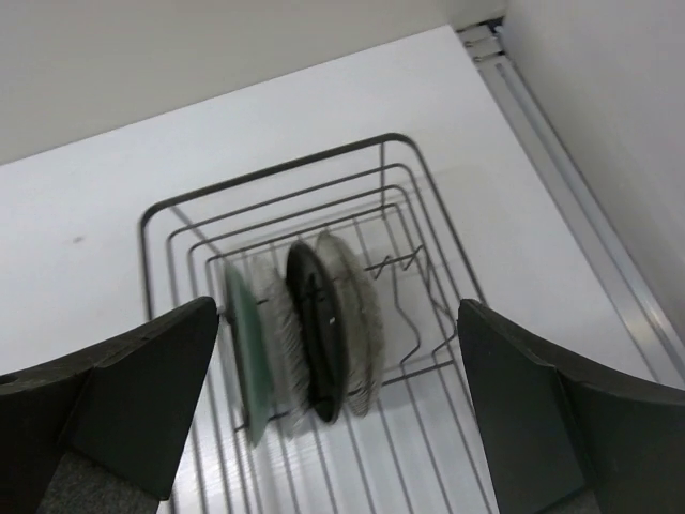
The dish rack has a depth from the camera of 372mm.
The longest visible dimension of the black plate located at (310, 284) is 130mm.
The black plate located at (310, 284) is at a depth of 314mm.
